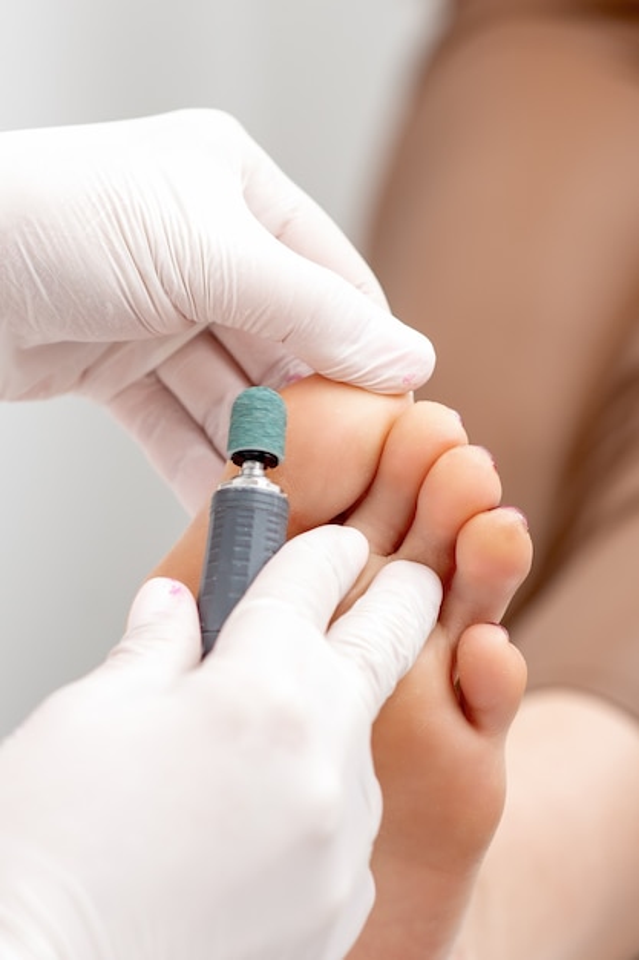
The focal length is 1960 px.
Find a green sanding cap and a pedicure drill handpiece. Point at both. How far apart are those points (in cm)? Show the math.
Green sanding cap: pixel (258, 427), depth ~ 51.5 cm
Pedicure drill handpiece: pixel (244, 509), depth ~ 50.6 cm
Difference across the image ~ 2.2 cm
Depth difference = 51.5 - 50.6 = 0.9 cm
Straight-line distance = sqrt(difference across the image**2 + depth difference**2) = sqrt(2.2**2 + 0.9**2) = 2.4 cm
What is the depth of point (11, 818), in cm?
44.2
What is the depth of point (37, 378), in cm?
63.7
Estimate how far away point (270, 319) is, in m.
0.579
